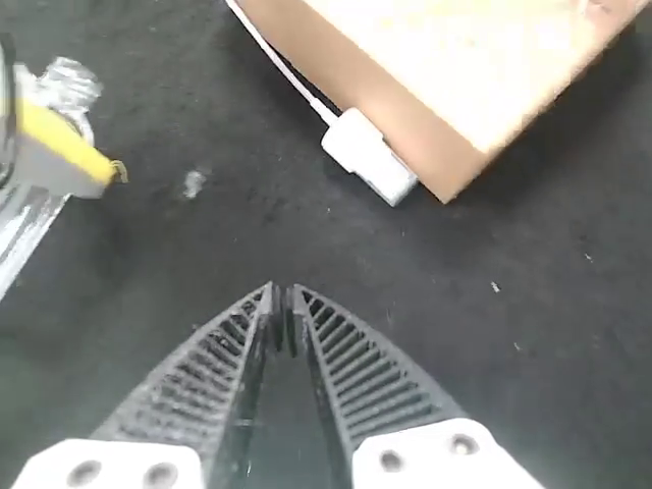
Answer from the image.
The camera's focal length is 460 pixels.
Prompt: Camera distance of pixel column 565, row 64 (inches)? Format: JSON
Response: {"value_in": 7.1}

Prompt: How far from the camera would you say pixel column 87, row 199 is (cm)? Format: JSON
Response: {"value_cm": 20.6}

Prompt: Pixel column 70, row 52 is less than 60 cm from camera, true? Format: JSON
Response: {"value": true}

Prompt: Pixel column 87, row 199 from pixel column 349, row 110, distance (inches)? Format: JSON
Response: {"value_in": 4.8}

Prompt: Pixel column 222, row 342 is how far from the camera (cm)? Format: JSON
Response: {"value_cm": 10.8}

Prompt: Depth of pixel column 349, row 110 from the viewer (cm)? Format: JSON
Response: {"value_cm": 20.3}

